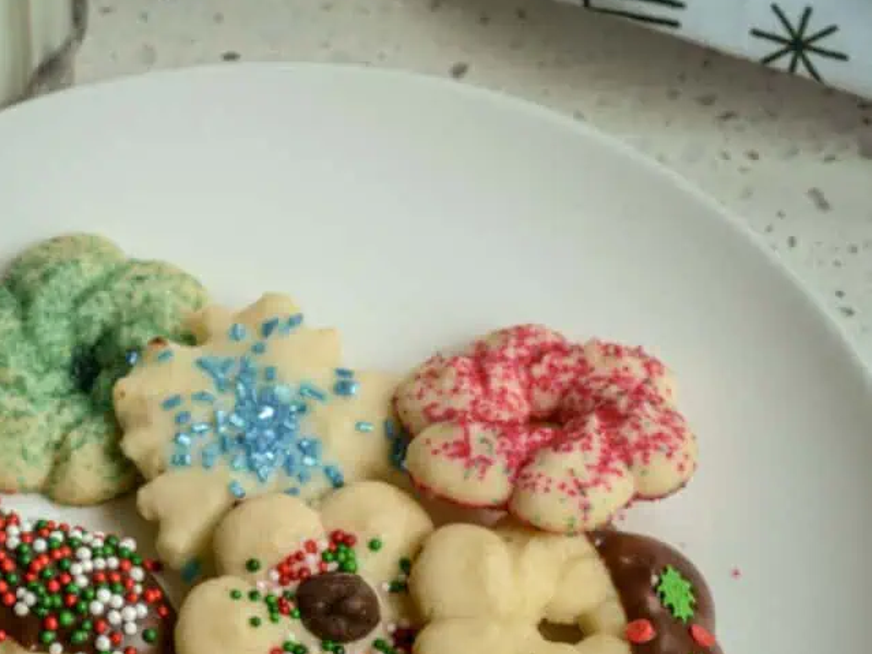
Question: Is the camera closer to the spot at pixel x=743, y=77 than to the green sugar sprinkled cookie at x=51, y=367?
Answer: nope

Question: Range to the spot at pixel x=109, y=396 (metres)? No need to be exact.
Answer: 0.35 m.

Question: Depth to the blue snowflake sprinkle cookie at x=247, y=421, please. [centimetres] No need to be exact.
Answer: Somewhere near 35 cm.

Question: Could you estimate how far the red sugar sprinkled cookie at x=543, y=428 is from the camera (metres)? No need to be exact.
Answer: Depth: 0.35 m.

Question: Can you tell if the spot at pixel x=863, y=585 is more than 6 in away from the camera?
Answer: yep

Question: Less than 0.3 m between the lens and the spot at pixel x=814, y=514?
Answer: nope

